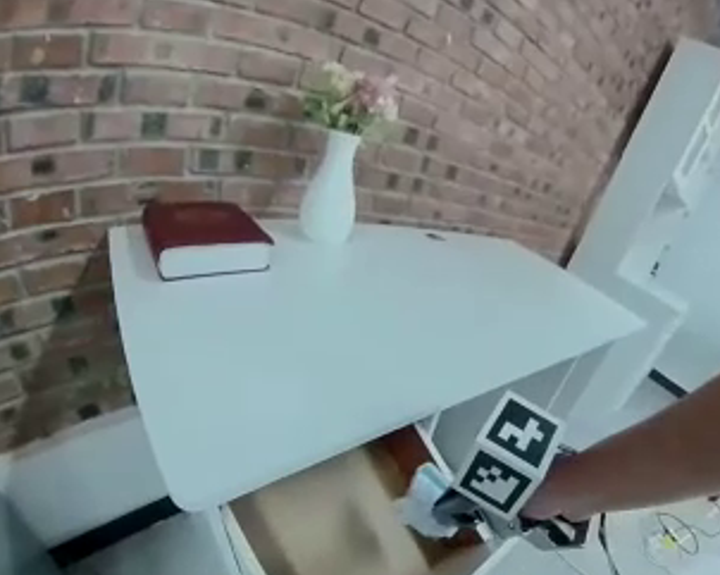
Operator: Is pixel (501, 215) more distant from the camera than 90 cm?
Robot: yes
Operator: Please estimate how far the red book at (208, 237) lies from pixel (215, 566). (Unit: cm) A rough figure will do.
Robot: 87
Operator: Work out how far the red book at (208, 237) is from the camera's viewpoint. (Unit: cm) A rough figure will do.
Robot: 56
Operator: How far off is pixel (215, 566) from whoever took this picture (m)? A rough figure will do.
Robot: 0.85
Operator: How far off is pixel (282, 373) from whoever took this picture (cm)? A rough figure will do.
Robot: 39
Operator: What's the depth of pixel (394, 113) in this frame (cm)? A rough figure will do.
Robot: 74
